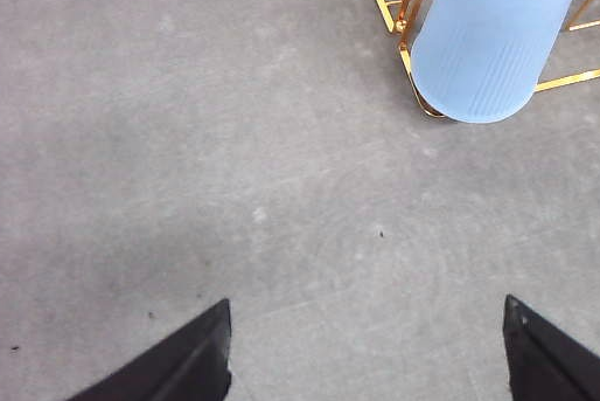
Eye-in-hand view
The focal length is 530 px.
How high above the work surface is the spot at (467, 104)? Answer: Its height is 2.2 inches.
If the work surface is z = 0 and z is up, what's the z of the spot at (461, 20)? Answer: Its height is 4.5 inches.
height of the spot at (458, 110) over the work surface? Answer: Its height is 1.9 inches.
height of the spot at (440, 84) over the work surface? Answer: Its height is 2.4 inches.
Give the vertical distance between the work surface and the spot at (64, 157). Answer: It's 0.0 inches up.
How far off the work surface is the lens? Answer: It's 13.2 inches up.
